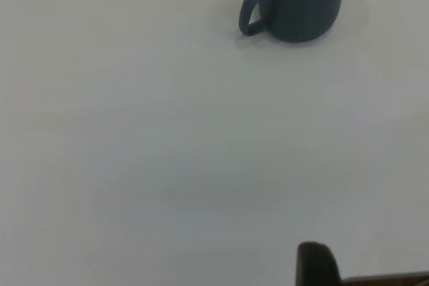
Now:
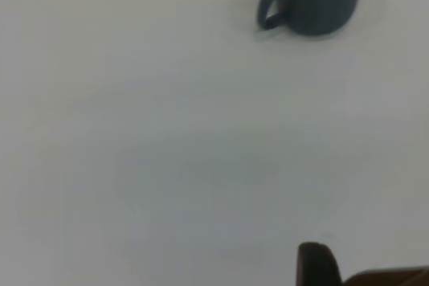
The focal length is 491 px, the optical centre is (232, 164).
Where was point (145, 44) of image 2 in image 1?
[125, 49]
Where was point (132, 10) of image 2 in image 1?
[113, 15]
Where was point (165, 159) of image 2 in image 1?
[144, 164]
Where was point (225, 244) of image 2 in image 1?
[206, 252]
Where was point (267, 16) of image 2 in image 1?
[249, 23]
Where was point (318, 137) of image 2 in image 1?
[302, 143]
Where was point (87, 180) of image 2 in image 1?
[61, 186]
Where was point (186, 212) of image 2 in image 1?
[166, 219]
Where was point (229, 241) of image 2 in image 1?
[210, 249]
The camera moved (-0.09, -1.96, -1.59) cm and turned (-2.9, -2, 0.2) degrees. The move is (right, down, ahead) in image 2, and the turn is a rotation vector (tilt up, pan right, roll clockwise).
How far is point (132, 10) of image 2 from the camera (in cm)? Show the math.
Same point in image 1: (113, 15)
Lens distortion: small
With the camera's turn undone = (113, 15) rotated by (2.9, 2, -0.2) degrees = (129, -11)
Shift in y = -11 - 10 = -21 px
Pixels from centre = -11 - 164 = -175 px
Depth = (focal length * move down - pixels from centre * move ahead) / shift = (491 * (-1.96) - (-175) * (-1.59)) / (-21) = (-962.36 - 278.25) / (-21) = -1240.61 / (-21) = 59.1 cm
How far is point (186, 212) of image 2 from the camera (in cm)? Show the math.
Same point in image 1: (166, 219)
Lens distortion: small
With the camera's turn undone = (166, 219) rotated by (2.9, 2, -0.2) degrees = (184, 194)
Shift in y = 194 - 212 = -18 px
Pixels from centre = 194 - 164 = 30 px
Depth = (focal length * move down - pixels from centre * move ahead) / shift = (491 * (-1.96) - 30 * (-1.59)) / (-18) = (-962.36 - (-47.7)) / (-18) = -914.66 / (-18) = 50.8 cm
